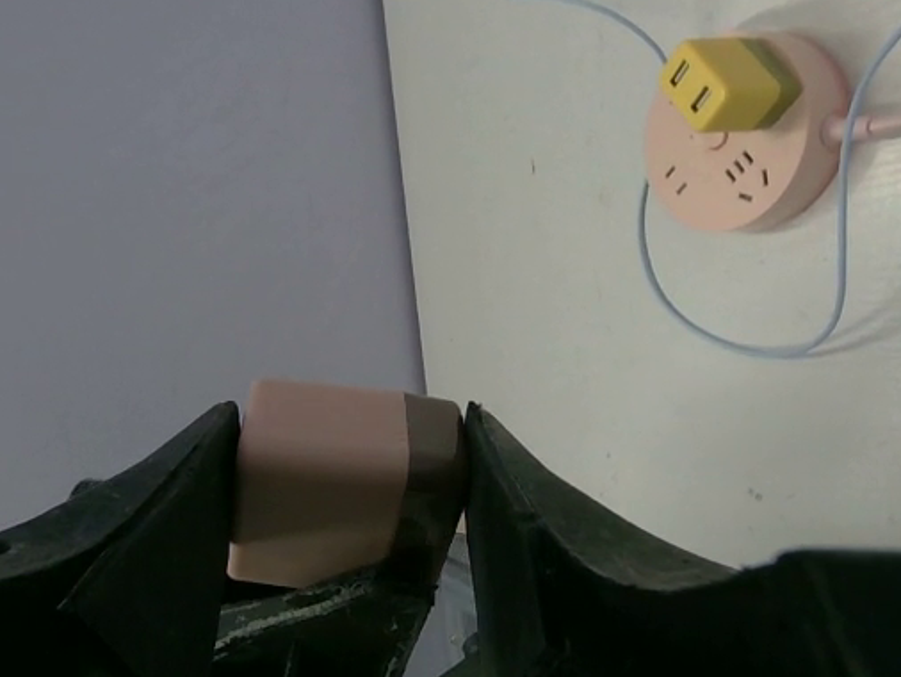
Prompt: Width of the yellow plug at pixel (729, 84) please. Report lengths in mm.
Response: 60 mm

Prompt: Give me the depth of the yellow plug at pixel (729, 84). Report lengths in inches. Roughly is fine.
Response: 12 in

